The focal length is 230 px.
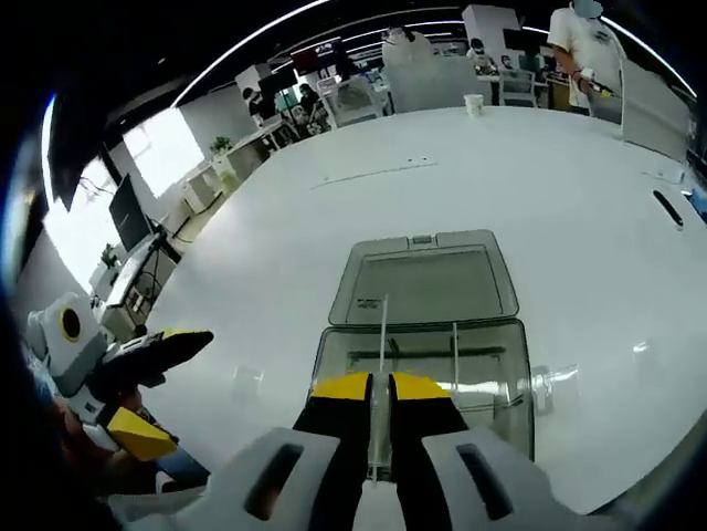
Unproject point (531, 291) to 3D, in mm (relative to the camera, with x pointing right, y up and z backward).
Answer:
(168, -23, -204)

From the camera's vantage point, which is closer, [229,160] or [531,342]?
[531,342]

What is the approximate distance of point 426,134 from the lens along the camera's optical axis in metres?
0.581

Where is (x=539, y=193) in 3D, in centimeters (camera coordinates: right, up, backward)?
(27.6, 12.7, -29.8)

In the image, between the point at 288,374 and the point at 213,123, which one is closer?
the point at 288,374

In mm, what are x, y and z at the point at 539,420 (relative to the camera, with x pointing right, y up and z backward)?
(137, -124, -123)

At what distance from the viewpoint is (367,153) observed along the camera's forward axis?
22.70 inches

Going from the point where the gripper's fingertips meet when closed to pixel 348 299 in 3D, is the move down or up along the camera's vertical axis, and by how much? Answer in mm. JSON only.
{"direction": "up", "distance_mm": 26}

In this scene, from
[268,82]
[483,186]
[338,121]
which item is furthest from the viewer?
[268,82]

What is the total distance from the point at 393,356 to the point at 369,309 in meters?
0.050

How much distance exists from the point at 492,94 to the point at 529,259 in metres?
2.650

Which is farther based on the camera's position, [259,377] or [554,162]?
[554,162]

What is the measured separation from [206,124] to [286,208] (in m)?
5.590

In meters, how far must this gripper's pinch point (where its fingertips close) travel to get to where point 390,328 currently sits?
0.057

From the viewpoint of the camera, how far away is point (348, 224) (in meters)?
0.371

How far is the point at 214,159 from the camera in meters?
3.007

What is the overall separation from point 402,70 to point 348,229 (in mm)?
1036

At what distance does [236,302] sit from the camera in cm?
32.6

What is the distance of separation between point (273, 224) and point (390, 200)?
255 mm

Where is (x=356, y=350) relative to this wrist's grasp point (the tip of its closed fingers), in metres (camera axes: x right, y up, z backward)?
(-0.027, -0.021, -0.084)

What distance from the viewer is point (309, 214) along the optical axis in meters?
0.434

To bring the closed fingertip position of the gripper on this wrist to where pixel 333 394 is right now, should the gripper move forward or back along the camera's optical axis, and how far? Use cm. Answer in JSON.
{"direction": "back", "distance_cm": 4.7}

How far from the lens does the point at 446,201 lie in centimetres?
34.2

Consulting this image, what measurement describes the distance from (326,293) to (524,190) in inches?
13.67

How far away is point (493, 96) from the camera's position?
1.753 meters

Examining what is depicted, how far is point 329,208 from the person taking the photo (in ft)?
1.397

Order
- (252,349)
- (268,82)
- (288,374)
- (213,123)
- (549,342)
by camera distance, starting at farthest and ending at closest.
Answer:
(213,123) > (268,82) > (252,349) > (288,374) > (549,342)
